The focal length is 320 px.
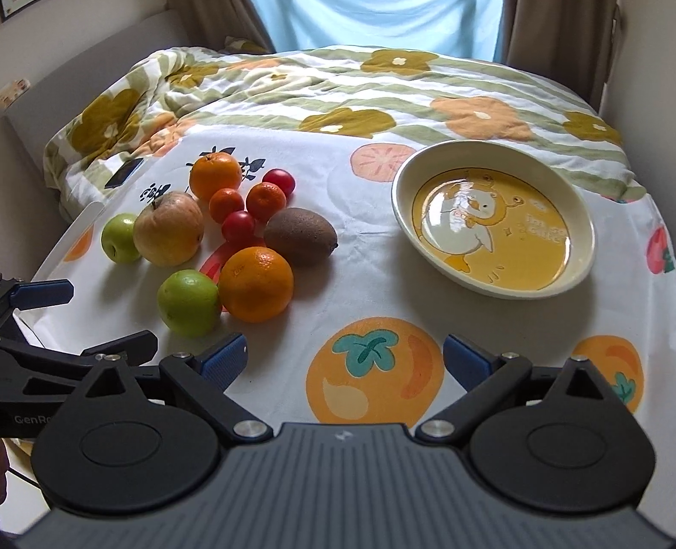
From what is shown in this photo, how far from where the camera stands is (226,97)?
3.160ft

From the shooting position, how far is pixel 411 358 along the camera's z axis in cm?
21.7

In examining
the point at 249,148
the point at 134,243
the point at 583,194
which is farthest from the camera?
the point at 249,148

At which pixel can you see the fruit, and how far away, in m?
(256,283), 0.219 m

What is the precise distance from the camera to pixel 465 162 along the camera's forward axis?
315 mm

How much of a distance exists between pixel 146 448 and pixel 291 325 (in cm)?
19.7

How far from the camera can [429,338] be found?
8.82 inches

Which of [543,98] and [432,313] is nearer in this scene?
[432,313]

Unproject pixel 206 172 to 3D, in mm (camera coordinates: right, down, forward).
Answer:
(-141, -108, 308)

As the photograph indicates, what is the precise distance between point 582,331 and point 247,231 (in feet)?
1.021

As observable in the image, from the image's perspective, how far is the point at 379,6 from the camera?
110.9cm

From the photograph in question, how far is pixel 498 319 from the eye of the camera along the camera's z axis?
0.224 m

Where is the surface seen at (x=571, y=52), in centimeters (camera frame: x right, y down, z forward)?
(100.1, -93.9, 82.4)

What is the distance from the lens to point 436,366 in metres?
0.211

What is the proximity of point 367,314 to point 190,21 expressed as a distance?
75.99 inches

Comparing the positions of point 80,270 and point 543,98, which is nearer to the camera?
point 80,270

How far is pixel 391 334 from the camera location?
230 mm

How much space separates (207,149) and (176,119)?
75.7 cm
